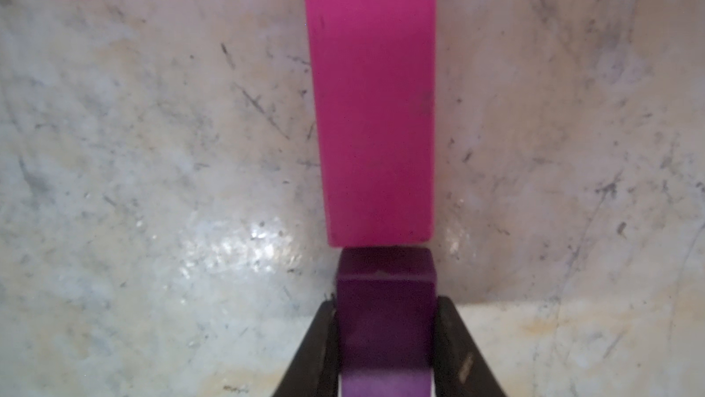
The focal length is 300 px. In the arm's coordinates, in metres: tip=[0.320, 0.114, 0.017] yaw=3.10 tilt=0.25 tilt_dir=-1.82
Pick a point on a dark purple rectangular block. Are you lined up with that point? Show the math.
Dark purple rectangular block: pixel (384, 395)
Going straight down, the gripper lands at: (383, 325)
Gap right in the image ≈ 0.000 m
Gap up in the image ≈ -0.020 m
Image right, in the arm's axes = (cos(yaw), sin(yaw)) = (cos(3.10), sin(3.10)) = (-0.999, 0.042)
Image up, in the arm's axes = (-sin(yaw), cos(yaw)) = (-0.042, -0.999)
Move = gap right × image right + gap up × image up = 0.000 × (-0.999, 0.042) + (-0.020) × (-0.042, -0.999) = (0.001, 0.020) m
Goal = tip + move = (0.320, 0.114) + (0.001, 0.020) = (0.321, 0.134) m
Length of the move = √(0.001² + 0.020²) = 0.02002 m
Lined up (within 0.02 m)? 0.02002 ≥ 0.02, so no
